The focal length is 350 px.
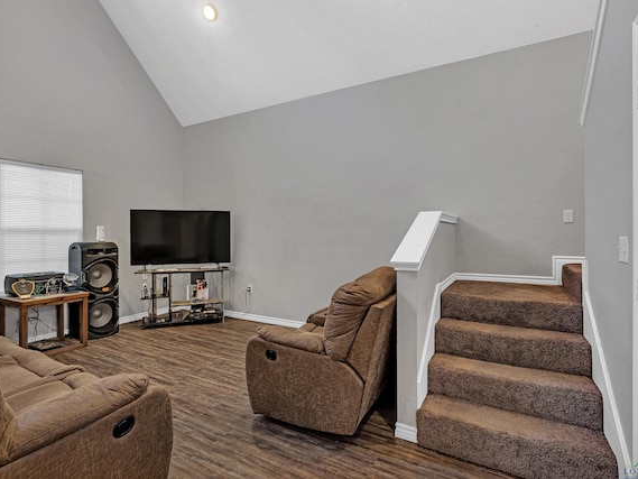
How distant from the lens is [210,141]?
5.45 m

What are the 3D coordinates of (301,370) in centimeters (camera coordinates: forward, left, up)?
(217, 11, -81)

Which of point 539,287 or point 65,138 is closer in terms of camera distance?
point 539,287

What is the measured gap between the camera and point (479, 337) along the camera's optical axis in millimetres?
2458

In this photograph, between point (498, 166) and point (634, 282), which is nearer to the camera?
point (634, 282)

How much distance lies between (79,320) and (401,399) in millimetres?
3855

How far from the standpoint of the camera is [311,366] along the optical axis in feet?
7.04

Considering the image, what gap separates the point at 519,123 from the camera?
3.51 m

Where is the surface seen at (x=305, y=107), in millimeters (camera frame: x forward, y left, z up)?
(4616, 176, 1732)

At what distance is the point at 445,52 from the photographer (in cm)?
371

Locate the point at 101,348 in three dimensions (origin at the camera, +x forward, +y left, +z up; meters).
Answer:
(3.91, 2.42, -1.21)

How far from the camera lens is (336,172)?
14.5 ft

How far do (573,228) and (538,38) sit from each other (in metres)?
1.85

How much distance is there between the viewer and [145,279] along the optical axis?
17.0ft

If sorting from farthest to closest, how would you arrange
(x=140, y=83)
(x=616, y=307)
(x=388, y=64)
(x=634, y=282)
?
(x=140, y=83)
(x=388, y=64)
(x=616, y=307)
(x=634, y=282)

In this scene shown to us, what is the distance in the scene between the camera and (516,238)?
140 inches

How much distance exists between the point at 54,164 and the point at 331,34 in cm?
357

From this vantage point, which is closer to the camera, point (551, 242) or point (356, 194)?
point (551, 242)

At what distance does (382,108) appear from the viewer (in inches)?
163

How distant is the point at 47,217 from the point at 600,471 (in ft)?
17.8

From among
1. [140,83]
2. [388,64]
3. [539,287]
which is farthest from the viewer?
[140,83]

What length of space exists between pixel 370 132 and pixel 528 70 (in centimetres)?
167

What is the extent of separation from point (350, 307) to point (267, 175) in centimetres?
328
